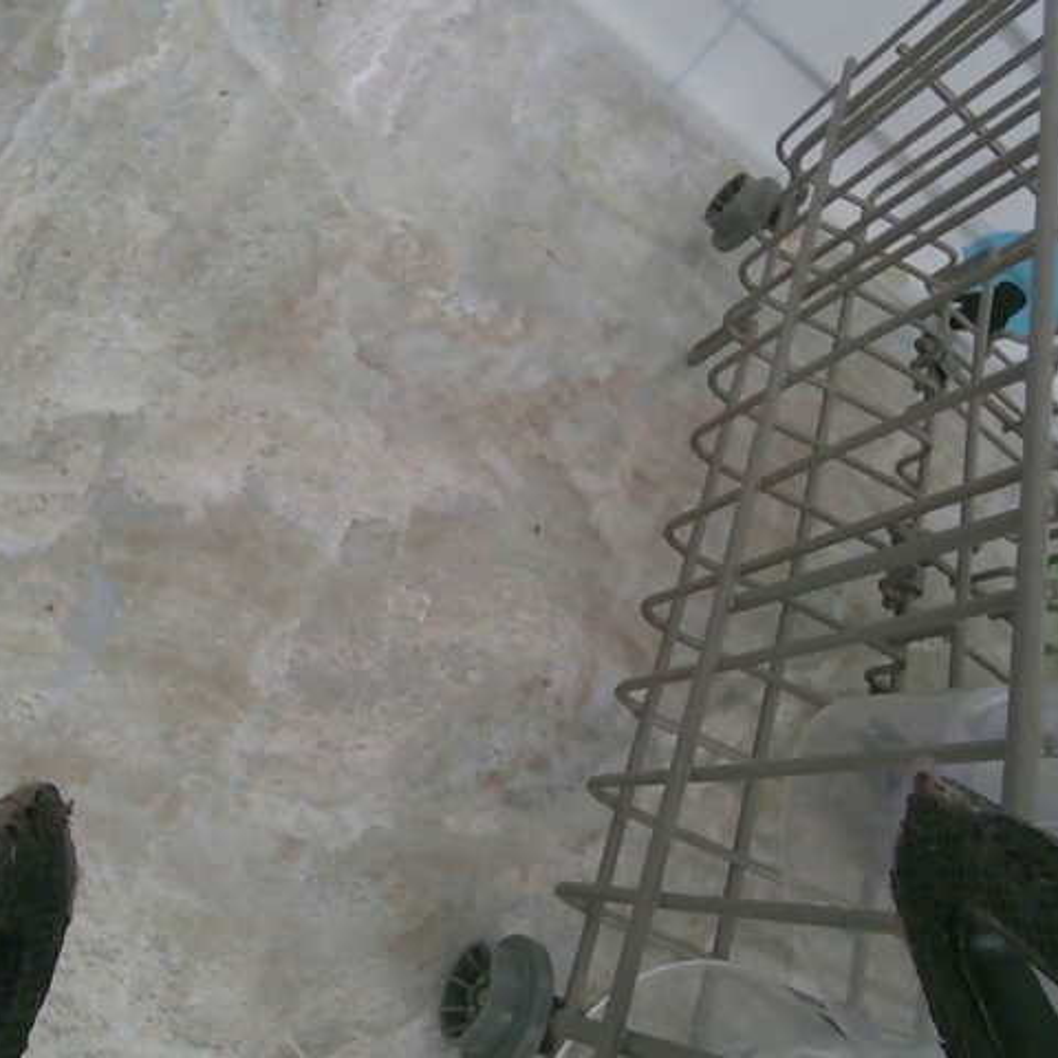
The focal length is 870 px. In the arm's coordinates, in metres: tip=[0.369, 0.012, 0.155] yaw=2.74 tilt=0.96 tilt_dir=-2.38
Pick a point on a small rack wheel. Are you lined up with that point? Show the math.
Small rack wheel: pixel (499, 992)
Spot straight below the gripper: (190, 851)
Gap right in the picture ≈ 0.076 m
Gap up in the picture ≈ -0.034 m
Picture right, in the arm's axes = (cos(yaw), sin(yaw)) = (cos(2.74), sin(2.74)) = (-0.920, 0.391)
Picture up, in the arm's axes = (-sin(yaw), cos(yaw)) = (-0.391, -0.920)
Move = gap right * picture right + gap up * picture up = 0.076 * (-0.920, 0.391) + (-0.034) * (-0.391, -0.920) = (-0.057, 0.061) m
Target = tip + move = (0.369, 0.012) + (-0.057, 0.061) = (0.312, 0.073) m
Length of the move = sqrt((-0.057)^2 + 0.061^2) = 0.083 m
Lined up (within 0.02 m)? 0.083 >= 0.02, so no
